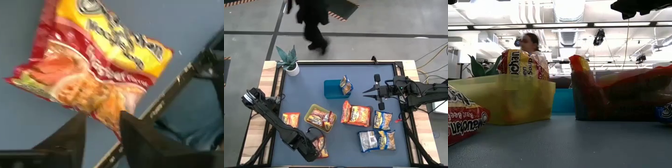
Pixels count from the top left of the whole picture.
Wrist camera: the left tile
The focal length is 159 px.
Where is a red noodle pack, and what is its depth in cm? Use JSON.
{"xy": [92, 73], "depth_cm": 12.5}
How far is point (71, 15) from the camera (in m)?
0.118
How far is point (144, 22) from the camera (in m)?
0.180
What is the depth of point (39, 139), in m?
0.182
